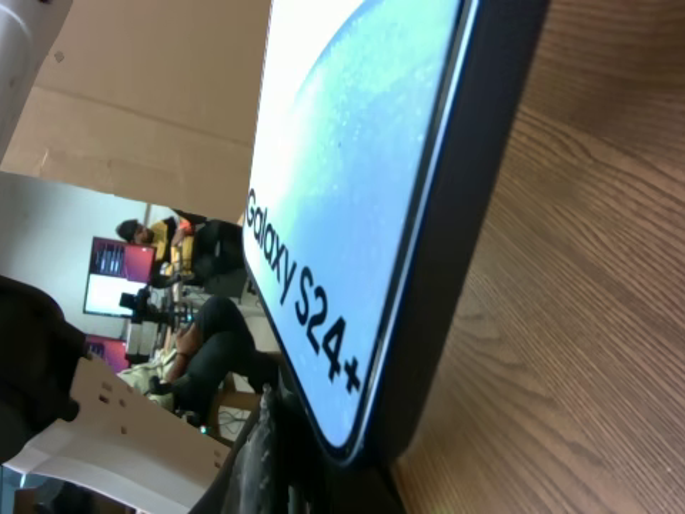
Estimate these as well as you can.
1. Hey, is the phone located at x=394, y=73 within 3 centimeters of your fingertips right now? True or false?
False.
